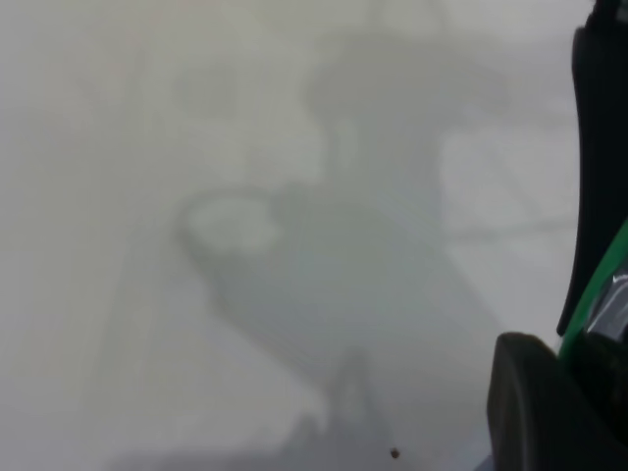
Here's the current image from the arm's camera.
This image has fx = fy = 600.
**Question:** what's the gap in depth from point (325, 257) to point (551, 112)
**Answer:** 5.7 centimeters

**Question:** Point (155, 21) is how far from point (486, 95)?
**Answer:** 18.7 centimeters

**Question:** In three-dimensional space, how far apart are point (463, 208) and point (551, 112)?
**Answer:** 8.9 centimeters

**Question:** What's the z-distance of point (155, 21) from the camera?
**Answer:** 32.8 centimeters

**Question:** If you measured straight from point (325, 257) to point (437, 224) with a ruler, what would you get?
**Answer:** 6.2 centimeters

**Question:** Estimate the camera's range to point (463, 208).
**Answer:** 31.2 centimeters

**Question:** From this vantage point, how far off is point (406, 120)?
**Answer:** 32.7 centimeters

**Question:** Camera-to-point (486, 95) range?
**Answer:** 34.3 centimeters

